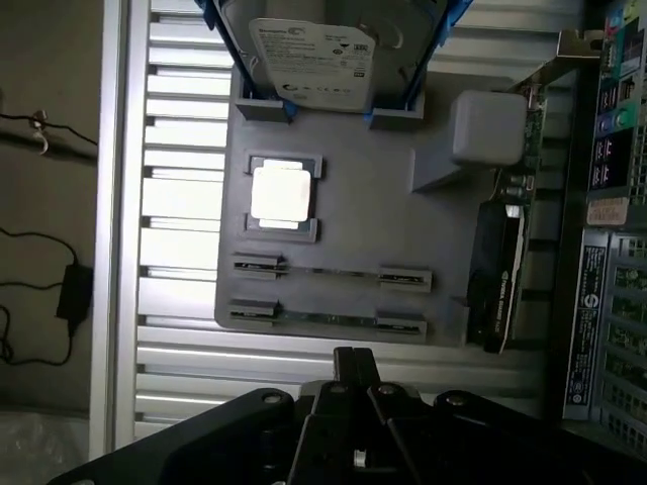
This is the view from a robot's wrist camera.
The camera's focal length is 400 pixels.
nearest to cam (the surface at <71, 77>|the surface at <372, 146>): the surface at <372, 146>
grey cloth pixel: no grey cloth in view
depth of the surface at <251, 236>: 29.5cm
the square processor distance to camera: 28.9cm
